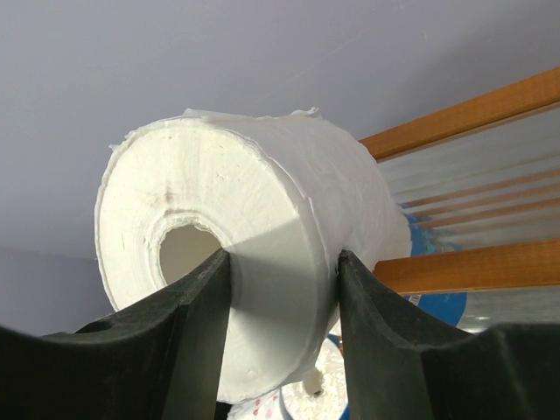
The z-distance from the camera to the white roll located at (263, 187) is twelve centimetres.
